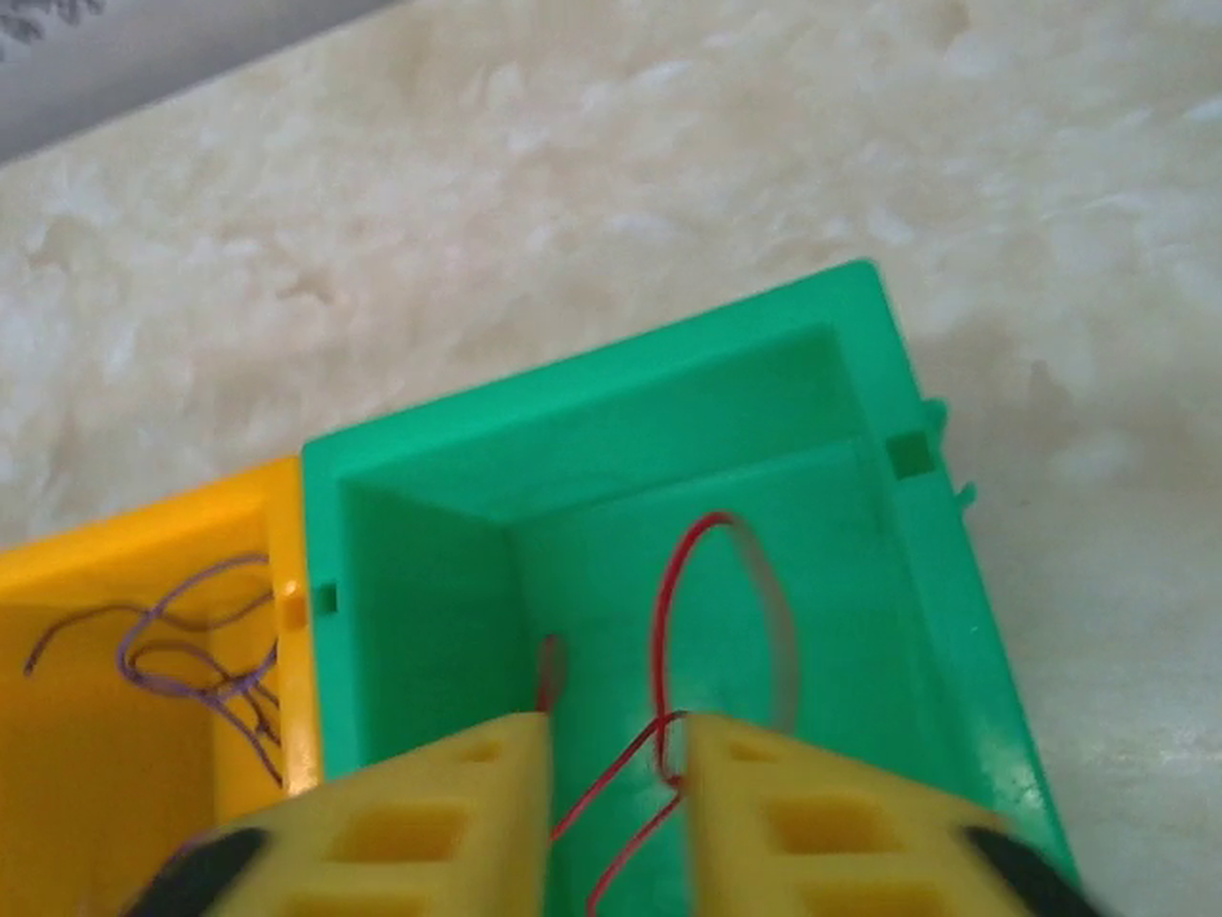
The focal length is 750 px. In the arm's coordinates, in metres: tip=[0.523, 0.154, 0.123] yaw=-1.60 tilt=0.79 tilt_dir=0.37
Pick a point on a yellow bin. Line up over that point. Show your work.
Yellow bin: at (117, 772)
Where the gripper would land: (768, 708)
Offset right in the picture ≈ -0.186 m
Offset up in the picture ≈ -0.019 m
Picture right, in the arm's axes = (cos(yaw), sin(yaw)) = (cos(-1.60), sin(-1.60)) = (-0.029, -1.000)
Picture up, in the arm's axes = (-sin(yaw), cos(yaw)) = (1.000, -0.029)
Move = offset right × picture right + offset up × picture up = -0.186 × (-0.029, -1.000) + (-0.019) × (1.000, -0.029) = (-0.014, 0.187) m
New position = tip + move = (0.523, 0.154) + (-0.014, 0.187) = (0.509, 0.341) m
Length of the move = √((-0.014)² + 0.187²) = 0.188 m
Lined up before moving (within 0.02 m)? 0.188 ≥ 0.02, so no
